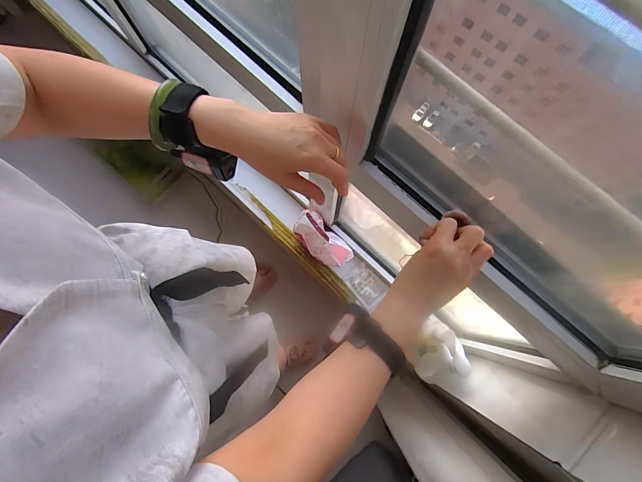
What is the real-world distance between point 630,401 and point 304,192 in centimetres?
47.9

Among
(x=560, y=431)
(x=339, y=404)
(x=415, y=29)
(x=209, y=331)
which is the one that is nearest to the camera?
(x=415, y=29)

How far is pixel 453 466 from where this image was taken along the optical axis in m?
0.684

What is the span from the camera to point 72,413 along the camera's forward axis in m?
0.181

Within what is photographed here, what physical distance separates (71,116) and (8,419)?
0.270 metres

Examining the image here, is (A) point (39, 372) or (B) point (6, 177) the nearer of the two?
(A) point (39, 372)

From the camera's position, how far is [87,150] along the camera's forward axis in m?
1.394

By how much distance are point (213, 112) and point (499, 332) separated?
80.8cm

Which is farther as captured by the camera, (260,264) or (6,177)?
(260,264)

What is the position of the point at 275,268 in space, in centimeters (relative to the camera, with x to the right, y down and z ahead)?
(-18.1, 10.8, 134.3)

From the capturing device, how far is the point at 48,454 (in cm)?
16.8

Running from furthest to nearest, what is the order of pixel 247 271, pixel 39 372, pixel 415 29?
pixel 247 271
pixel 415 29
pixel 39 372

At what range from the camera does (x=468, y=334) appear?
0.868 m

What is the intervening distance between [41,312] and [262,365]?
1.545 feet

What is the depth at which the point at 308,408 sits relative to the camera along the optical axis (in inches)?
11.81

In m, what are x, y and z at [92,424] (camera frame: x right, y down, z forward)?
(-0.127, 0.102, 0.188)

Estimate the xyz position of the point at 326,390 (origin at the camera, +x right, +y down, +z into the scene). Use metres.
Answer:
(0.005, 0.138, 0.313)

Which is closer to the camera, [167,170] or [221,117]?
[221,117]

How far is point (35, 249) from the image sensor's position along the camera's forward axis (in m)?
0.217

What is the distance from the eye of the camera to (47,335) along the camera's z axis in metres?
0.190

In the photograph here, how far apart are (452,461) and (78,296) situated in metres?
0.765

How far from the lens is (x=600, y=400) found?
0.462 metres

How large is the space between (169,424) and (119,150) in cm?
146.8
